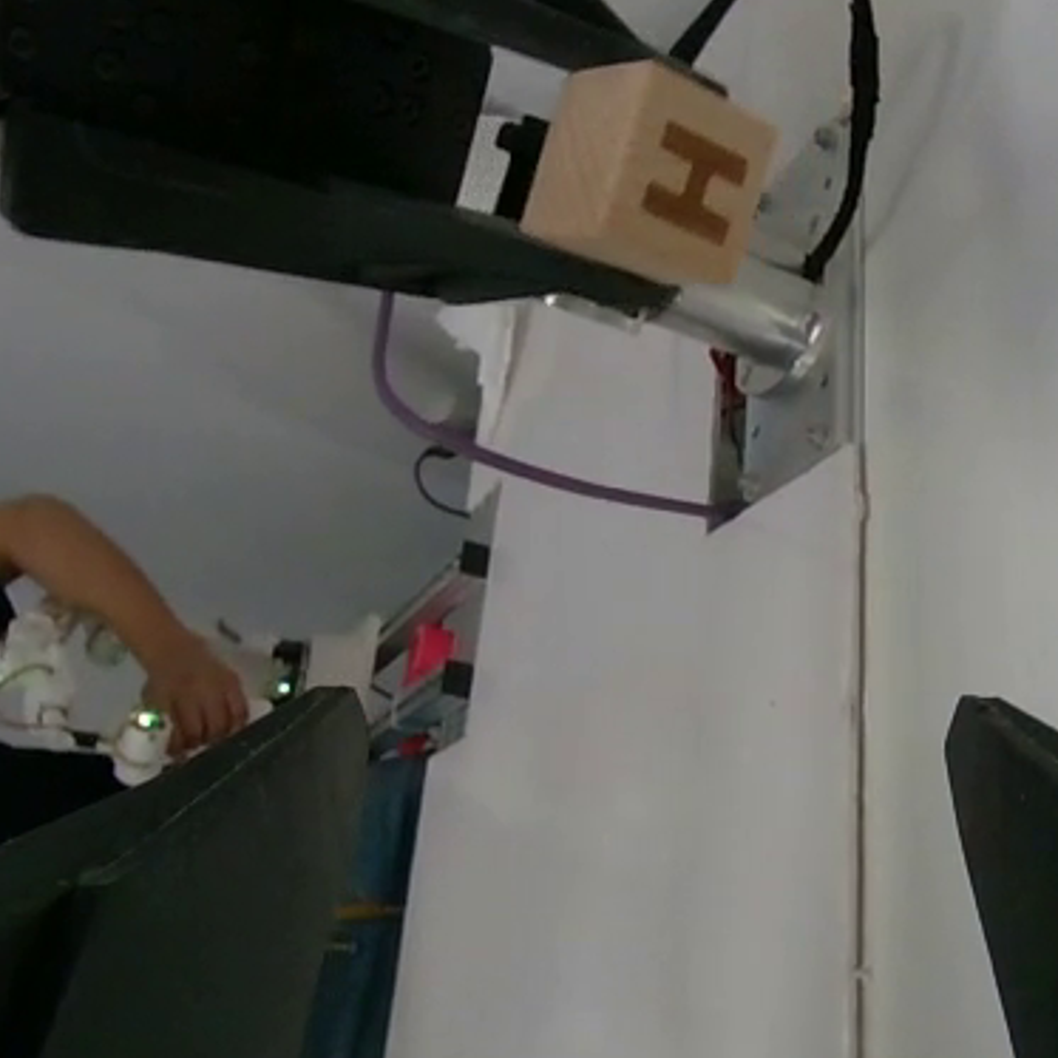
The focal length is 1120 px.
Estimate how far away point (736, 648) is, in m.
0.552
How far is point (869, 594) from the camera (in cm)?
47.3
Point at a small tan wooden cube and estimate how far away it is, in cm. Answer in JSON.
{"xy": [650, 180], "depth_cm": 18.6}
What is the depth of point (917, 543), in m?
0.453
